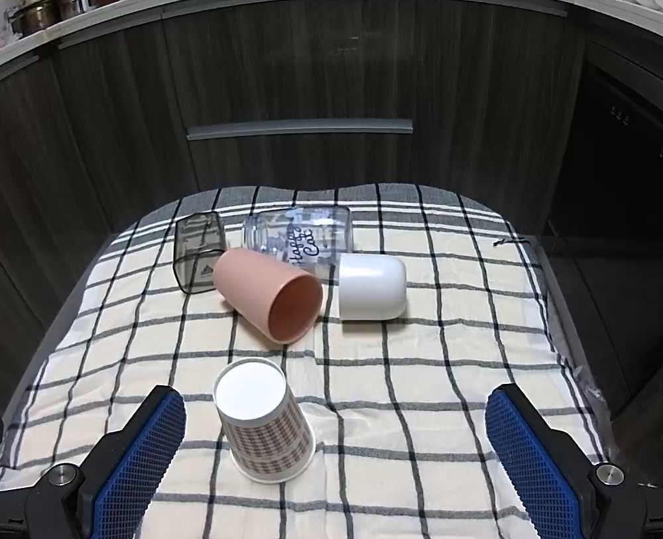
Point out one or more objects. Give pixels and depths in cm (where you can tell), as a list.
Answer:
- pink cup (273, 303)
- white cup (371, 286): 38.6 cm
- checked cloth (394, 485): 29.0 cm
- smoky square tumbler (199, 253): 44.1 cm
- clear printed glass (300, 233)
- checked paper cup (263, 422): 25.0 cm

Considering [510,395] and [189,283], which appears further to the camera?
[189,283]

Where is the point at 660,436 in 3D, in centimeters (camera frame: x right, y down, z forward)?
(56.6, 28.5, 48.7)

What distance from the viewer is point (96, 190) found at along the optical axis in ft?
3.767

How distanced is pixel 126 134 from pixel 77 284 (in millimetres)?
480

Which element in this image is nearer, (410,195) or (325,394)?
(325,394)

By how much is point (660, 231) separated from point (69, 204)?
4.755 ft

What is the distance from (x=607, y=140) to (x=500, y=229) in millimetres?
441

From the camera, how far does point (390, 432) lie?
1.075 feet

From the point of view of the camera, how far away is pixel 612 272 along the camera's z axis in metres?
0.711

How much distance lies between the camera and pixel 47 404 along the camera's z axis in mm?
346

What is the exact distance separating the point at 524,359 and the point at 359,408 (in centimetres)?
17.5

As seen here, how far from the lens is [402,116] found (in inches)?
37.21

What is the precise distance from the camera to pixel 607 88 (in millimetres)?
651

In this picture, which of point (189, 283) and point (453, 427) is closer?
point (453, 427)

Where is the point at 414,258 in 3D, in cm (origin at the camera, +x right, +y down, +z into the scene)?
(10.2, -1.4, 49.4)

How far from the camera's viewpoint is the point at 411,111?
36.75 inches

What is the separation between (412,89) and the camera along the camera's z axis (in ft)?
2.941
